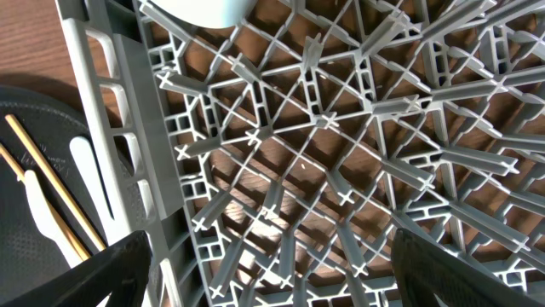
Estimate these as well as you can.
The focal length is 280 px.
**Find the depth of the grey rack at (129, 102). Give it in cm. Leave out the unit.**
22.6

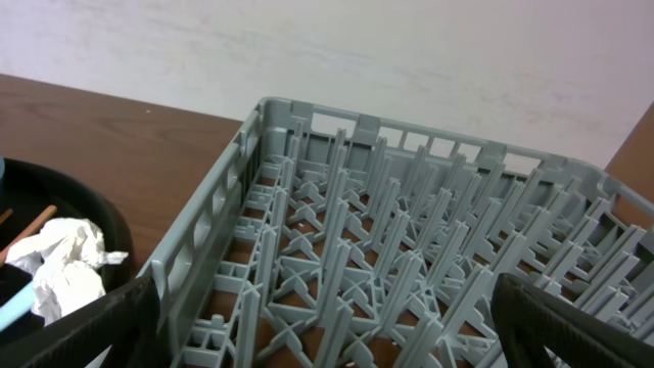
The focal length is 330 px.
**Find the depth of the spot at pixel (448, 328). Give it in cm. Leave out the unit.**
27.3

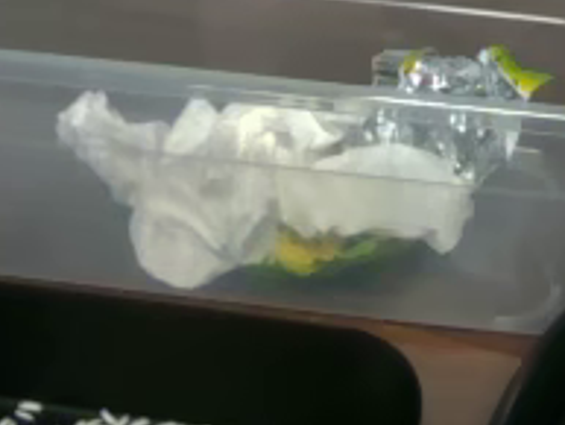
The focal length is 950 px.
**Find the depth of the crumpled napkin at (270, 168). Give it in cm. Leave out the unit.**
30.9

